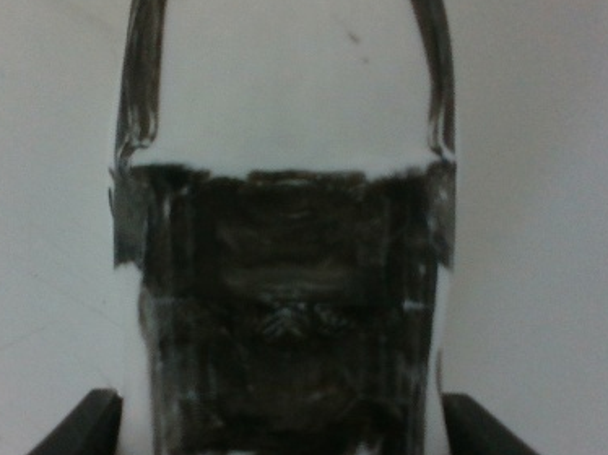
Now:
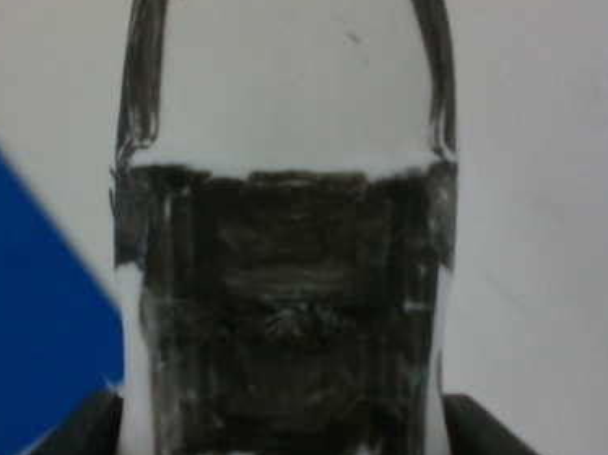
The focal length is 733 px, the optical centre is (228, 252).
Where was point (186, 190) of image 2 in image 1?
moved
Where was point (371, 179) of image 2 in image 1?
moved
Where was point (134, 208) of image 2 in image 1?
on the gripper
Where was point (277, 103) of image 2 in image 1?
moved
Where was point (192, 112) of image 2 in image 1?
moved
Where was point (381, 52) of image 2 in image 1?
moved
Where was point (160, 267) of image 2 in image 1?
on the gripper
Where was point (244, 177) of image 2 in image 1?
moved
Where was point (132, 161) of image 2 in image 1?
on the gripper
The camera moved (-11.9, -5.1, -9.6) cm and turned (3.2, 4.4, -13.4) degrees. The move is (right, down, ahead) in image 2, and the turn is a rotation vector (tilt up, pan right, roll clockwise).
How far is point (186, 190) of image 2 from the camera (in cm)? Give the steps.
Match in image 1: it moved, so can't triangulate
Estimated depth ≈ 8.5 cm
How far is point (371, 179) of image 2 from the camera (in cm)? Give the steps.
Match in image 1: it moved, so can't triangulate
Estimated depth ≈ 8.5 cm
